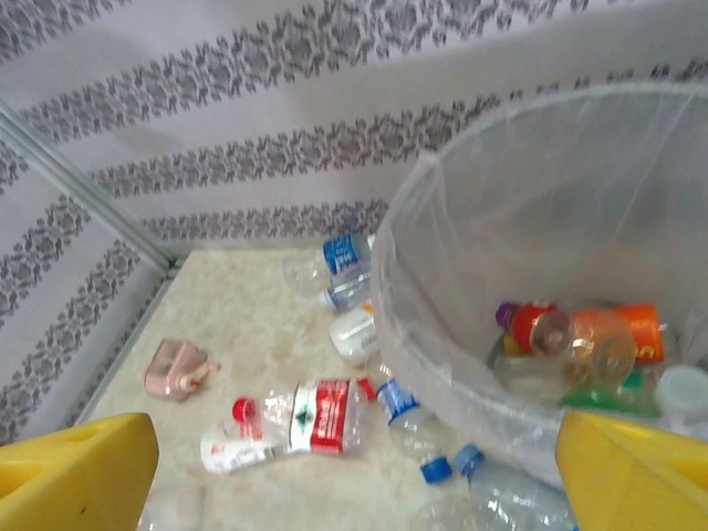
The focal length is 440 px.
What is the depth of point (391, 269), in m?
0.30
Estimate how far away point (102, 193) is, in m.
0.84
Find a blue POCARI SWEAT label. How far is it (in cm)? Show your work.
Pixel: (396, 401)
Endpoints: (386, 383), (403, 413)
Size in pixels = sqrt((403 - 386)**2 + (413 - 383)**2) = 34 px
Actual size ~ 3.8 cm
Depth = focal length * actual size / size in pixels = 440 * 3.8 / 34 = 49.2 cm
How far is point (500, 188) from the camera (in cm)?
38.4
